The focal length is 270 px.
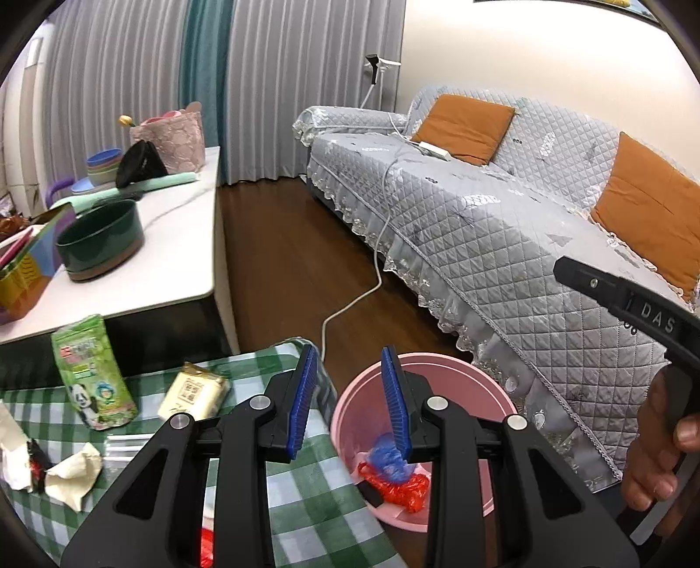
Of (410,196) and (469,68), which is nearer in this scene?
(410,196)

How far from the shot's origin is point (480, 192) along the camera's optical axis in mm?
623

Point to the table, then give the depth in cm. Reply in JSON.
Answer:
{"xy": [306, 502], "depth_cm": 17.4}

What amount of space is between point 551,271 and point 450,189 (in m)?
0.327

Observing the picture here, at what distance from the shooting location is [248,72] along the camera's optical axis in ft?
4.459

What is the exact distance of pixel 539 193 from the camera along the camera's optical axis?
0.774m

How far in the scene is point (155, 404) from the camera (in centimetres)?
21.9

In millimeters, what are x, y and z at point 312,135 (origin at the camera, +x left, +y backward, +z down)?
(217, -1356, -849)

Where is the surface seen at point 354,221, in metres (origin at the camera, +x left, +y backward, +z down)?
(-0.015, -1.077, -0.259)

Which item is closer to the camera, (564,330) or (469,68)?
(564,330)

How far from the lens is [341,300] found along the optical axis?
35.15 inches

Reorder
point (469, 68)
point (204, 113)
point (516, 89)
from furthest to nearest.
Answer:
point (204, 113) > point (469, 68) > point (516, 89)

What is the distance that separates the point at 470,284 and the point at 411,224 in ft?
0.849

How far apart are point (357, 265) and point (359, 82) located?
1659mm

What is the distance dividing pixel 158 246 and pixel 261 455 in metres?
0.347

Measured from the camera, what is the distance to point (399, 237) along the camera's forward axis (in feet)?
2.686

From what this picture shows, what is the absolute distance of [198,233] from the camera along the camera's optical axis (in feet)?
1.083

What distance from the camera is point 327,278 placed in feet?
3.232
